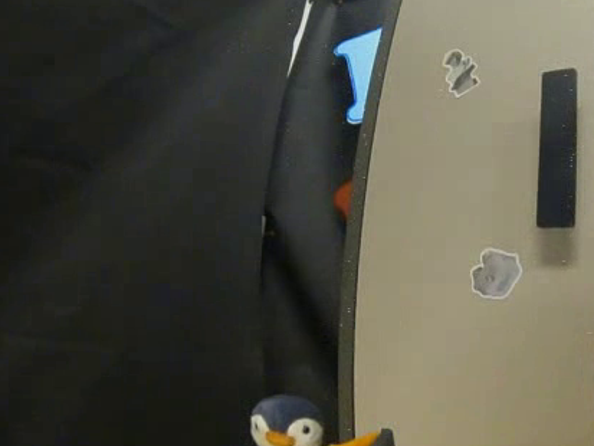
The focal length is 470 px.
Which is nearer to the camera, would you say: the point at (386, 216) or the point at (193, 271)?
The point at (386, 216).
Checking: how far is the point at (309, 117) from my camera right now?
Around 131.5 centimeters.
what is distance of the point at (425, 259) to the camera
41.5 centimeters.
